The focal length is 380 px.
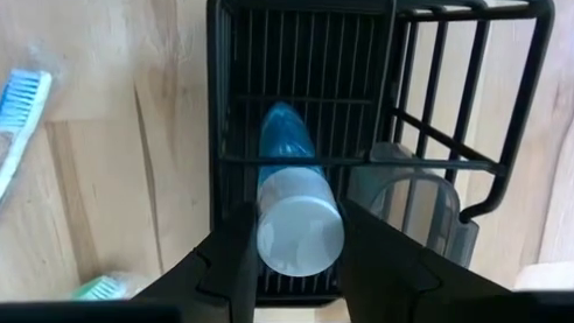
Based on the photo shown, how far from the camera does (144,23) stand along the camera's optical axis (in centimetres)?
16.1

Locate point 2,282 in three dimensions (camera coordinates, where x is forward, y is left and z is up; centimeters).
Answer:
(19.2, 15.1, -6.5)

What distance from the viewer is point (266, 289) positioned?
204 millimetres

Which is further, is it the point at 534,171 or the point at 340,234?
the point at 534,171

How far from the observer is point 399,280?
0.07m

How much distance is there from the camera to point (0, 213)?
18.0 centimetres

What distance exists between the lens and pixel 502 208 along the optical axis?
22.3 centimetres

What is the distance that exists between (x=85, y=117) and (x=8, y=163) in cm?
4.3

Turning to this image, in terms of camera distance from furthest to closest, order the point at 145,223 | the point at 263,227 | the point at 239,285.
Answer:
the point at 145,223
the point at 263,227
the point at 239,285

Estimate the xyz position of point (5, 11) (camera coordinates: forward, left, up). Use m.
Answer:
(0.151, 0.119, 0.063)

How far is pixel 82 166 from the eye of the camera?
7.01 inches

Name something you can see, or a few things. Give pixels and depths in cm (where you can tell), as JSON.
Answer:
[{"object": "station", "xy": [478, 89]}, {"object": "white cap", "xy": [292, 202], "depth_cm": 8.8}, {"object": "clear cup", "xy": [407, 202]}]

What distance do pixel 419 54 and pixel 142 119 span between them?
13.4cm

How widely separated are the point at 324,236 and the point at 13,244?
0.18 meters

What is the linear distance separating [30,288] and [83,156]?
8.4 cm

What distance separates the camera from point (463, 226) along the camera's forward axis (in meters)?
0.12

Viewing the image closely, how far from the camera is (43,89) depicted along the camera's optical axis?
6.33 inches

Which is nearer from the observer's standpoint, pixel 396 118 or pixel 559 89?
pixel 396 118
